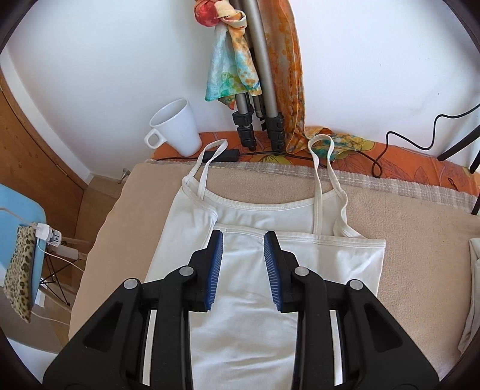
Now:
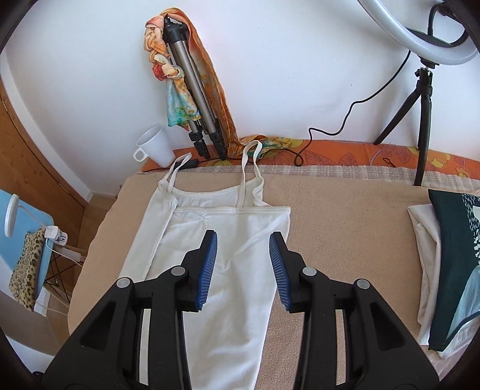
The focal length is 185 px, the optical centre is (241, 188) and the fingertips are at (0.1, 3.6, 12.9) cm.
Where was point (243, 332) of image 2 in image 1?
out of view
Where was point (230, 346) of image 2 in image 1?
out of view
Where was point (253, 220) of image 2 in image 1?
[345, 257]
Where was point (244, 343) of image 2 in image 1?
out of view
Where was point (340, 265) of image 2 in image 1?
[421, 304]
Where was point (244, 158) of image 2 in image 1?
[315, 158]
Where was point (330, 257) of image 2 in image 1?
[414, 298]
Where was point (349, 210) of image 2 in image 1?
[430, 241]
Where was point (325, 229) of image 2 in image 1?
[412, 265]
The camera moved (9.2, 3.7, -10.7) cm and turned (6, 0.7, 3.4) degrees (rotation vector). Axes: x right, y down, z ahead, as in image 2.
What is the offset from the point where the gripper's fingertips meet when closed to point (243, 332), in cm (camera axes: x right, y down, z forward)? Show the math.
Same point in image 1: out of view, so can't triangulate
Depth by eye ≈ 16.5 cm
Right of the camera ≈ 0.3 cm
Down from the camera ≈ 16.6 cm
Offset = (right, down, depth) − fingertips = (0.3, 16.6, 16.5) − (0.1, 3.6, 12.9) = (0.2, 13.0, 3.6) cm
Would closing now pinch that exact spot? no
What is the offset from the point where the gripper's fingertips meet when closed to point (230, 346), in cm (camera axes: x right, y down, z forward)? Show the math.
Same point in image 1: out of view, so can't triangulate
Depth by eye ≈ 15.7 cm
Right of the camera ≈ -1.3 cm
Down from the camera ≈ 18.4 cm
Offset = (right, down, depth) − fingertips = (-1.3, 18.4, 15.7) − (0.1, 3.6, 12.9) = (-1.4, 14.8, 2.8) cm
Would closing now pinch that exact spot? no
